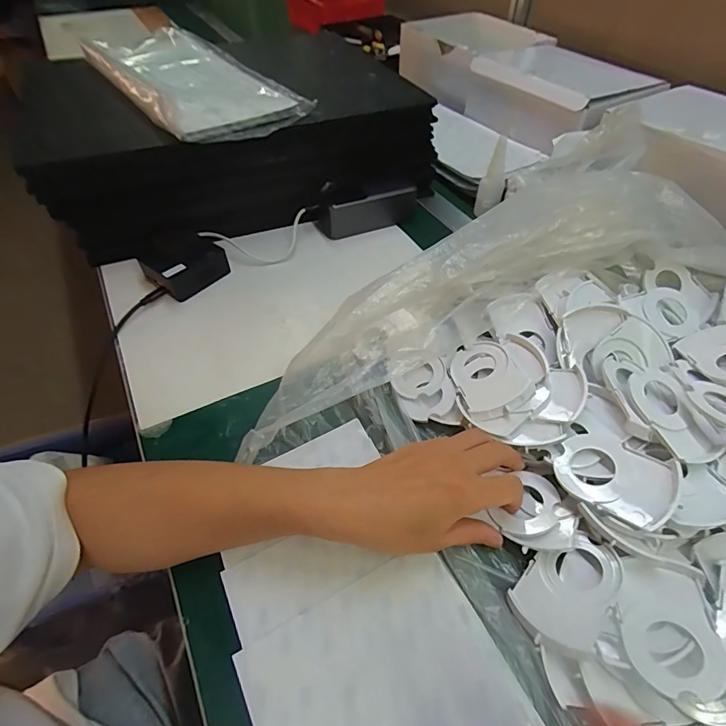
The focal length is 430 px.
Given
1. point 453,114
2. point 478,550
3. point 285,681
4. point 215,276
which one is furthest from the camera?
point 453,114

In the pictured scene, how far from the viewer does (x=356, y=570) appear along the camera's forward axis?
1.008ft

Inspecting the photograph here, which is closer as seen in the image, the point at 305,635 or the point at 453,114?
the point at 305,635

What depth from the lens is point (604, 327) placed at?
14.98 inches

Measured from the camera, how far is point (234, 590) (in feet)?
0.98

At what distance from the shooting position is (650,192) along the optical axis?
409 mm

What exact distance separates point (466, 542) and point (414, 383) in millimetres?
155

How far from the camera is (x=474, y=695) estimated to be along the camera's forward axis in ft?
0.84

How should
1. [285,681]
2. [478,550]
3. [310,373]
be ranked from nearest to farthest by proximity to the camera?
[285,681] → [478,550] → [310,373]

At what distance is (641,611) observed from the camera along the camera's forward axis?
0.885 feet

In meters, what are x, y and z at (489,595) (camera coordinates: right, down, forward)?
(0.090, 0.166, 0.295)

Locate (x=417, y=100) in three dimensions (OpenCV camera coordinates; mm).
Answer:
(73, -344, 568)

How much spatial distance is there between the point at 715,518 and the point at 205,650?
1.142 feet

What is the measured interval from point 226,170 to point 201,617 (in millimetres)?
466

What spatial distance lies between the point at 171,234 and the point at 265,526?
39.5 centimetres

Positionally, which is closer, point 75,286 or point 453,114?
point 75,286

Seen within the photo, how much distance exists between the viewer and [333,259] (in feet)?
1.84

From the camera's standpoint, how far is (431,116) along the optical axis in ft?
1.96

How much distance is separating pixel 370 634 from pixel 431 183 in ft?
2.02

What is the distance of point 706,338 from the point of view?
1.245 feet

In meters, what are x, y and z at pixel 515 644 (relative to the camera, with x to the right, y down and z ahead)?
(0.101, 0.187, 0.274)

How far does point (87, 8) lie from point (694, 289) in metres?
1.70

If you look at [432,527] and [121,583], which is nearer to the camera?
[432,527]
